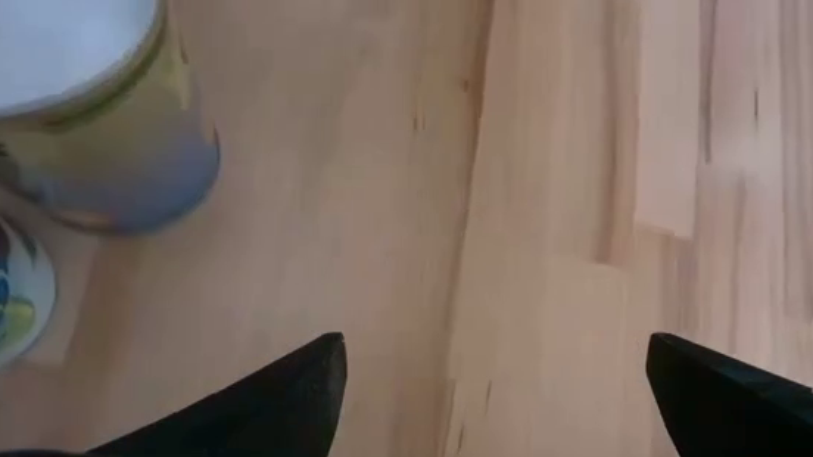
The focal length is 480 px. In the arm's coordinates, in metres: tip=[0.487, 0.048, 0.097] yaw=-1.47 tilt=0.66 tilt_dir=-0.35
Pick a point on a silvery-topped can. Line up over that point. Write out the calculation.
Silvery-topped can: at (106, 149)
Spot straight below the gripper: (408, 361)
Error right in the image ~ -0.096 m
Error up in the image ~ 0.049 m
Image right, in the arm's axes = (cos(yaw), sin(yaw)) = (cos(-1.47), sin(-1.47)) = (0.101, -0.995)
Image up, in the arm's axes = (-sin(yaw), cos(yaw)) = (0.995, 0.101)
Move = error right * image right + error up * image up = -0.096 * (0.101, -0.995) + 0.049 * (0.995, 0.101) = (0.039, 0.100) m
Target = tip + move = (0.487, 0.048) + (0.039, 0.100) = (0.526, 0.148) m
Distance to move = sqrt(0.039**2 + 0.100**2) = 0.107 m
Already lined up (within 0.02 m)? 0.107 >= 0.02, so no
